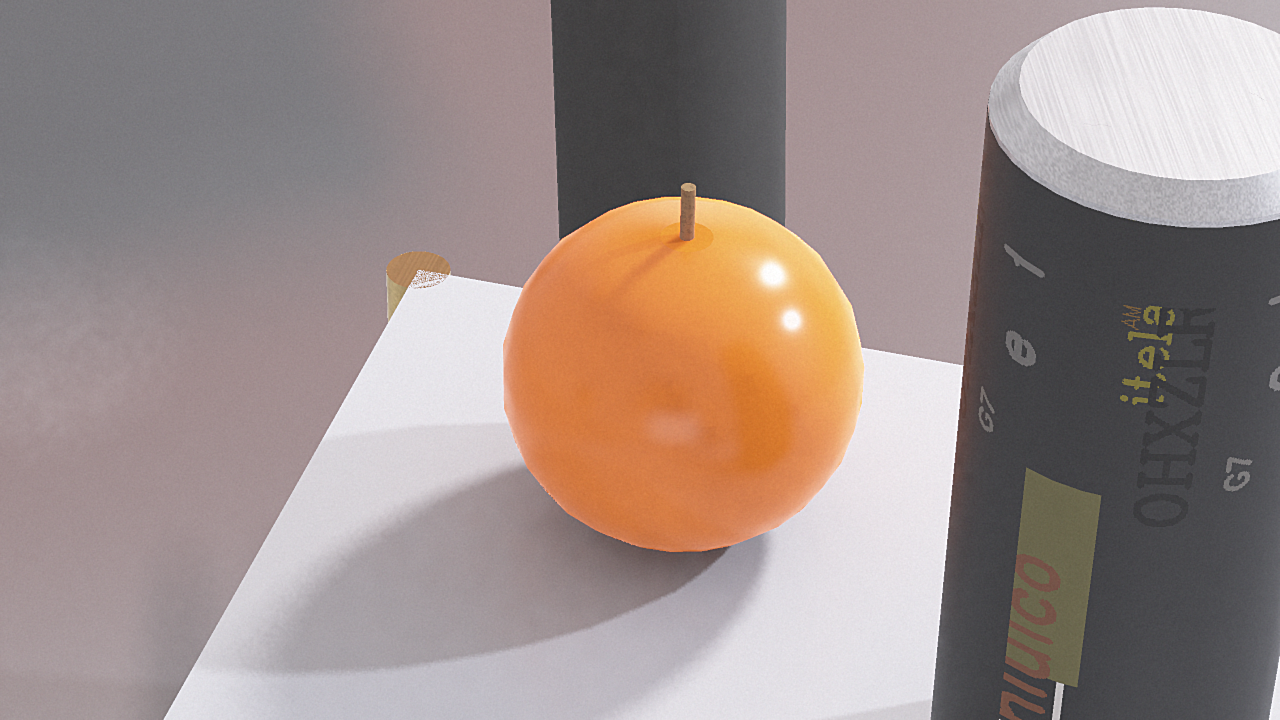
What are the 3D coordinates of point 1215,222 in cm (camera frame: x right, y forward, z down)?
(7.7, 46.7, -1.9)

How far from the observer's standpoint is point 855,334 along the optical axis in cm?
59.7

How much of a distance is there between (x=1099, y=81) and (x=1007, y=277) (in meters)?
0.030

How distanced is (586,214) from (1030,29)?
25.05 inches

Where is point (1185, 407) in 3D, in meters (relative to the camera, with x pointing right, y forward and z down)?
(0.076, 0.486, 0.007)

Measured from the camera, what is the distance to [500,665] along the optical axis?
0.587 metres

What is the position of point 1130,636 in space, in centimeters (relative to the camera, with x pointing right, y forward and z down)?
(7.2, 51.1, 4.1)

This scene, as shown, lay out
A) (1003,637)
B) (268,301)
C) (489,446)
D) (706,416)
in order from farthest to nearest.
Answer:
(268,301)
(489,446)
(706,416)
(1003,637)

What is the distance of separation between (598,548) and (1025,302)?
0.145 m

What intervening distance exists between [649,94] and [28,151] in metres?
0.596

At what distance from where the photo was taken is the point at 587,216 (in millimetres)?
1081

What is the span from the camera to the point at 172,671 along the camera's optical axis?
4.246 ft

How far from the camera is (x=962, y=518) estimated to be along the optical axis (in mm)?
523

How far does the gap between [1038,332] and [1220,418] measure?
28 millimetres

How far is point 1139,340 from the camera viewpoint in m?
0.480

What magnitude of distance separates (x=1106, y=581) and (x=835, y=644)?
0.095 m

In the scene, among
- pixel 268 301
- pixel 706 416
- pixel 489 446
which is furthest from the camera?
pixel 268 301

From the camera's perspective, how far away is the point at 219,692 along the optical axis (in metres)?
0.581

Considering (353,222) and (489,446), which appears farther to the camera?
(353,222)

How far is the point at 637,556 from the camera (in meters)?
0.611

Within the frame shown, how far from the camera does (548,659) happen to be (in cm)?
58.9

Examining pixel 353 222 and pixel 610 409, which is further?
pixel 353 222

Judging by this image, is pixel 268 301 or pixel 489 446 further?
pixel 268 301
